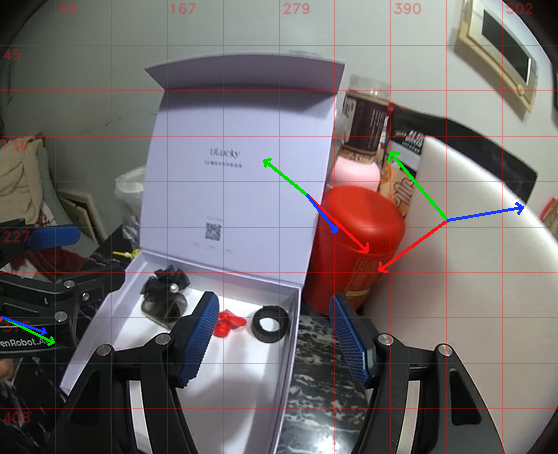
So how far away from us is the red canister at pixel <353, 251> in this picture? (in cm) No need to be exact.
Roughly 20 cm.

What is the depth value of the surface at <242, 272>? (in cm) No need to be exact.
Roughly 25 cm.

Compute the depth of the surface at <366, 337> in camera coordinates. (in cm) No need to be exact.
Roughly 7 cm.

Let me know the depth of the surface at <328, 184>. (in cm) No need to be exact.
Roughly 27 cm.

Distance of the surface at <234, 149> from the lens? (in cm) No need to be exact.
Roughly 22 cm.

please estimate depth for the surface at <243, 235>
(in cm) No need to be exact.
Roughly 24 cm.

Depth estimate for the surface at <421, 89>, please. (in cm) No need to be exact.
Roughly 26 cm.

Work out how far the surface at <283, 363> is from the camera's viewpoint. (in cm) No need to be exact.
Roughly 21 cm.

